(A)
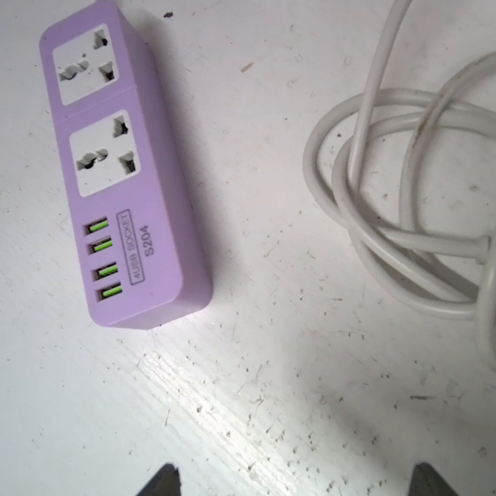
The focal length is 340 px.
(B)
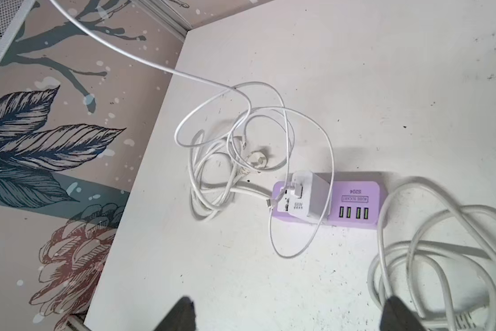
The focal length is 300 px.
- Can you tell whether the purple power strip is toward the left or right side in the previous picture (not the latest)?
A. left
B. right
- A.
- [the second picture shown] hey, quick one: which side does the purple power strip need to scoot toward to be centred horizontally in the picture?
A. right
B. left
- B.
